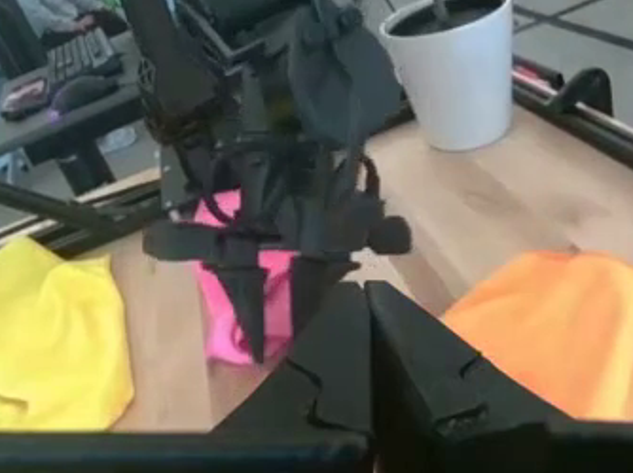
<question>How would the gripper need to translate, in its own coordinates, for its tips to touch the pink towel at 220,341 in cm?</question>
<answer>7.2 cm left, 22.3 cm down and 32.8 cm forward</answer>
